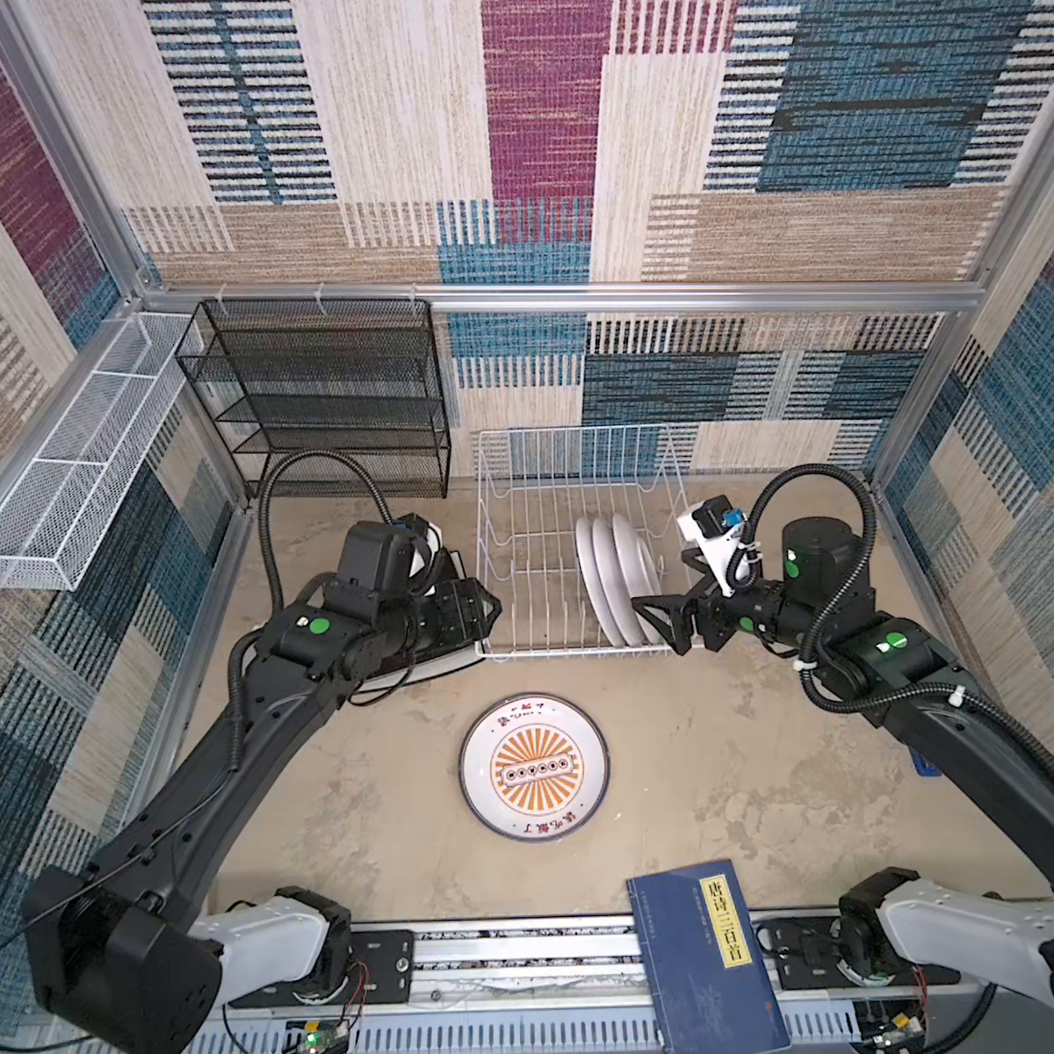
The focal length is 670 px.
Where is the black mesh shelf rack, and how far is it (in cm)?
(311, 398), 111.7 cm
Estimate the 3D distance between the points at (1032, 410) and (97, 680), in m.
1.271
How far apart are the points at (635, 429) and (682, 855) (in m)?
0.679
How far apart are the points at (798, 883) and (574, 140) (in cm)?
94.0
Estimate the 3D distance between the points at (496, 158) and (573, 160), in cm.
9.5
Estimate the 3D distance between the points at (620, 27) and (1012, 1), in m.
0.423
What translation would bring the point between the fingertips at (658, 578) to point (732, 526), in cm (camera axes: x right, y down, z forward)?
5.0, -5.5, -11.5
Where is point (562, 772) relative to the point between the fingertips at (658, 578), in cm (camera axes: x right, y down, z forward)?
-10.2, 26.3, 13.5
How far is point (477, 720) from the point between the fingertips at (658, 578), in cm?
34.7
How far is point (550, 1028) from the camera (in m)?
0.716
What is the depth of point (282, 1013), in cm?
72.9
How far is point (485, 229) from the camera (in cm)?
90.1
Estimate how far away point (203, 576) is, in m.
1.141
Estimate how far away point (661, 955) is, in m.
0.748
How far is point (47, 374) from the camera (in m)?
0.787
